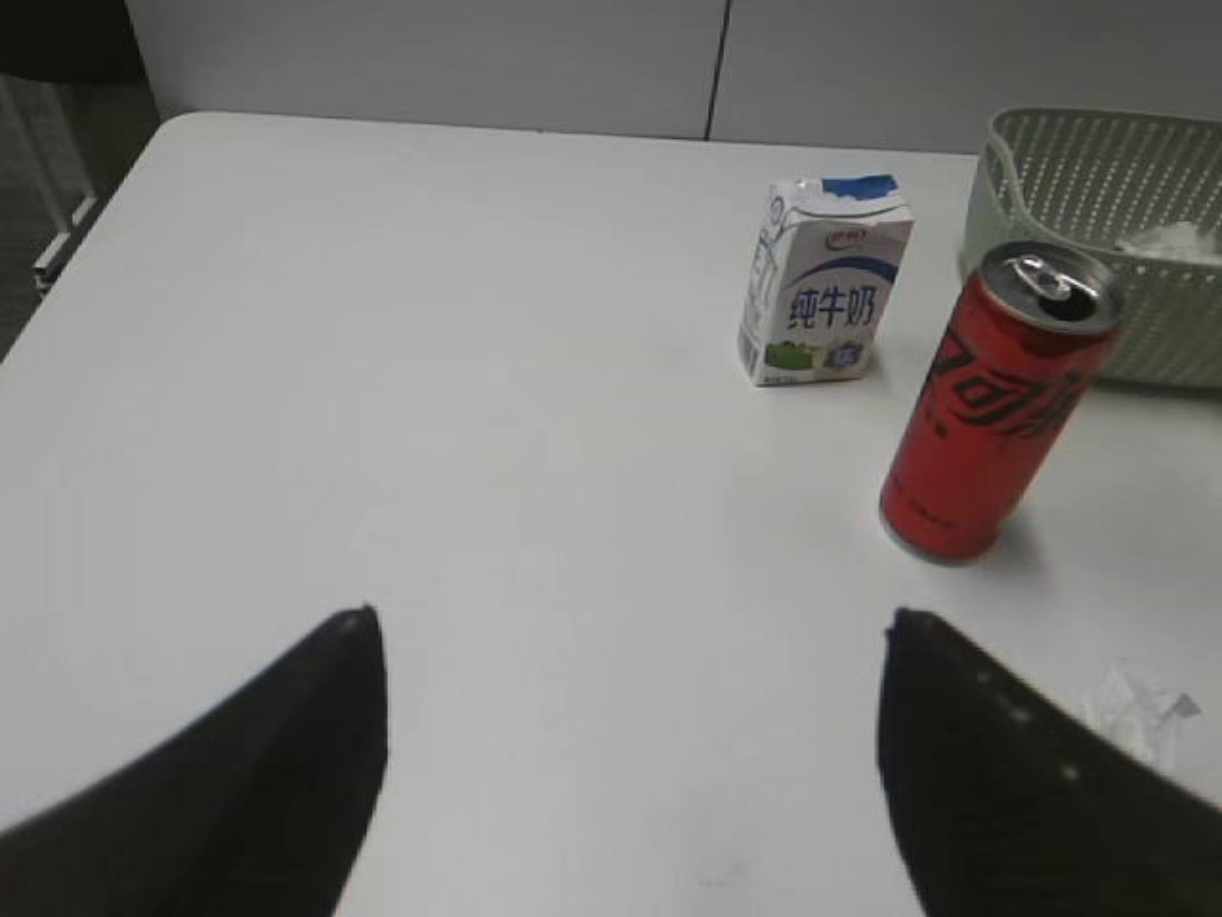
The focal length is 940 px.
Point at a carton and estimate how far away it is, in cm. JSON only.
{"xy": [827, 283], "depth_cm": 45.6}
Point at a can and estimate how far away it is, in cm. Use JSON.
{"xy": [990, 411], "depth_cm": 36.3}
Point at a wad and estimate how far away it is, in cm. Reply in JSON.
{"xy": [1144, 703], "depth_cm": 34.3}
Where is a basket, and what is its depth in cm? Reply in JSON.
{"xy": [1108, 228], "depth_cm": 62.4}
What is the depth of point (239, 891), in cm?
7.9
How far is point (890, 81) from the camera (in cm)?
67.9
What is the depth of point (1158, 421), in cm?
50.0
